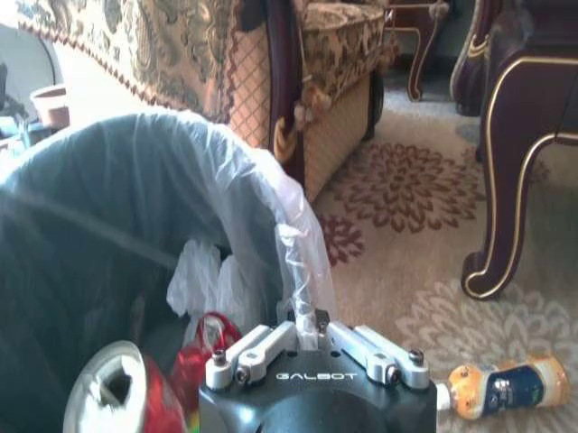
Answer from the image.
The image puts point x=313, y=63 at a depth of 725 millimetres.
When the dark carved furniture leg at x=506, y=162 and the orange bottle at x=506, y=386 are compared by distance to the camera, the closer is the orange bottle.
The z-distance from the camera to point x=497, y=165 is 568 millimetres.
The estimated distance from the orange bottle at x=506, y=386 to point x=313, y=63 is 631 millimetres.
Straight-line distance, point x=484, y=267 to the dark carved furniture leg at x=506, y=162: 187 millimetres.
Comparing point x=443, y=332 and point x=529, y=276, the more distant object is point x=529, y=276.
From the lens, point x=484, y=267 is about 650 millimetres away.
In this photo, of point x=443, y=253 and point x=120, y=18, the more distant one is point x=443, y=253.
